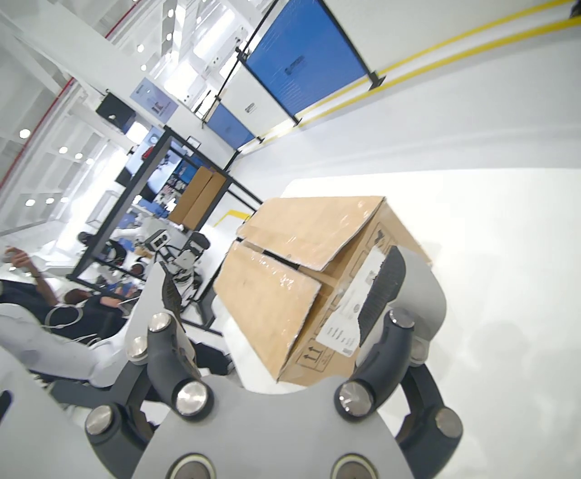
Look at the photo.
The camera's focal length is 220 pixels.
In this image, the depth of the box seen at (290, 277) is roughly 0.298 m.
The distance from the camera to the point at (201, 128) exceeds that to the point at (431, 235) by 3.590 m.
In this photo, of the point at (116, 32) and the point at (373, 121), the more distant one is the point at (116, 32).
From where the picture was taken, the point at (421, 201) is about 0.402 m away.
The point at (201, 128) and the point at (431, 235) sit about 4.495 m from each other.
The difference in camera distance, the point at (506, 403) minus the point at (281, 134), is -3.284 m.
